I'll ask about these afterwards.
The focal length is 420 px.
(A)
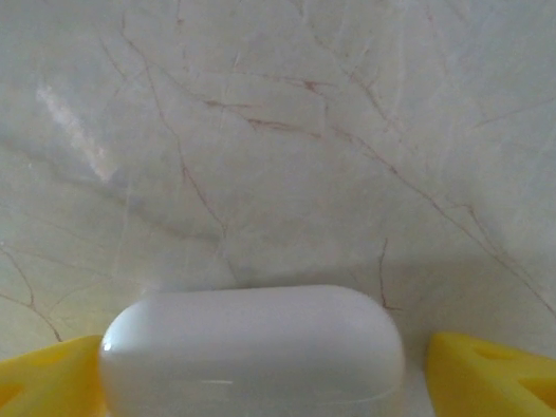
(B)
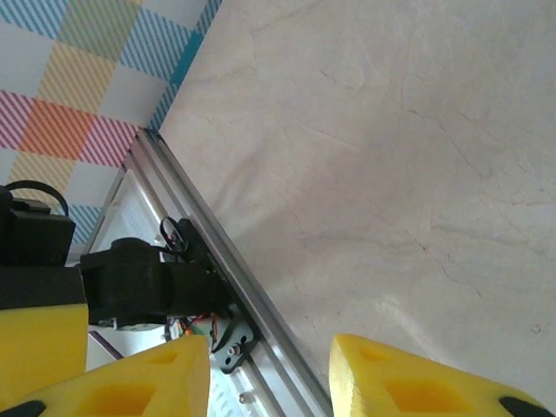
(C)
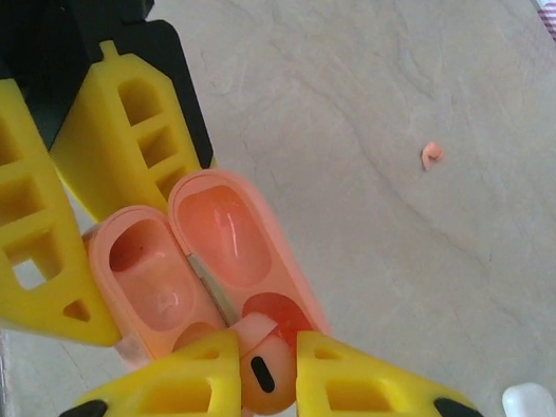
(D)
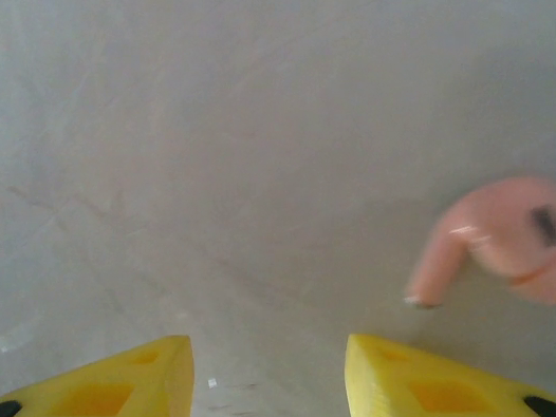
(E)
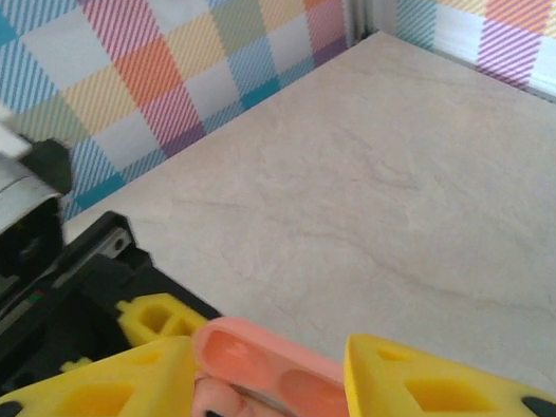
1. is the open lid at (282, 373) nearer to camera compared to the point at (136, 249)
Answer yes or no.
yes
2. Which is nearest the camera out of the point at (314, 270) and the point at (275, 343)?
the point at (275, 343)
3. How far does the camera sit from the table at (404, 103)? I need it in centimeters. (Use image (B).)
35 centimeters
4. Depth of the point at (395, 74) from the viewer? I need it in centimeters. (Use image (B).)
36 centimeters
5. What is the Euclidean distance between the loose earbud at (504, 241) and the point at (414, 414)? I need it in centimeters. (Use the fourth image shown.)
4 centimeters
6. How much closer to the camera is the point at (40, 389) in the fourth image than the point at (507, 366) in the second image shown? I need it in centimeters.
21 centimeters
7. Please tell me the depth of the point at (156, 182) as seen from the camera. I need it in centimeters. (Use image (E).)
66 centimeters
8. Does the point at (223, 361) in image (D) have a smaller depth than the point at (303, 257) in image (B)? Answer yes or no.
yes
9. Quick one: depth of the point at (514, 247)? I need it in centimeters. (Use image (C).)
45 centimeters
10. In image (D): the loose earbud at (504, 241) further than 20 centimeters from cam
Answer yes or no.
no
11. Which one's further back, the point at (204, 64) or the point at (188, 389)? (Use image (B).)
the point at (204, 64)
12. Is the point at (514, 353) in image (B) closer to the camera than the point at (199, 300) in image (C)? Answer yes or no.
no
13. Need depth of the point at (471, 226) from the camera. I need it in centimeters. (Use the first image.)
8 centimeters
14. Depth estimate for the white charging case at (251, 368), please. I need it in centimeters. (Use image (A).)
8 centimeters
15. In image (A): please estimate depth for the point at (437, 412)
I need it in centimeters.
9 centimeters
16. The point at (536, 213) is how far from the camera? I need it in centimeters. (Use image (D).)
8 centimeters
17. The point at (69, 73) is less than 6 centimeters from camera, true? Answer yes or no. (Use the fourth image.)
no
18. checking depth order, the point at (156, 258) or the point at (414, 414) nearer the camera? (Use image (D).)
the point at (414, 414)
